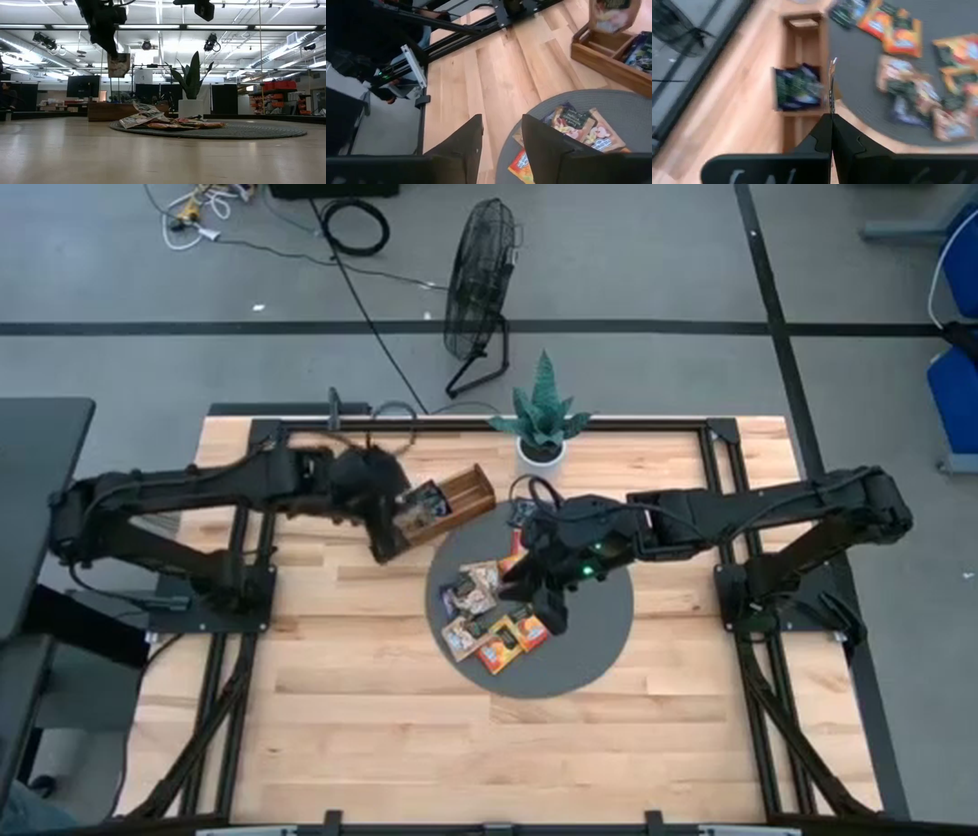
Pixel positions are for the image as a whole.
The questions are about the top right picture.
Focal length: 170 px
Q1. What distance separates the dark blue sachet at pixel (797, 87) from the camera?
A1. 25.9 centimeters.

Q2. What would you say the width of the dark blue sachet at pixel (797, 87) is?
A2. 4.8 centimeters.

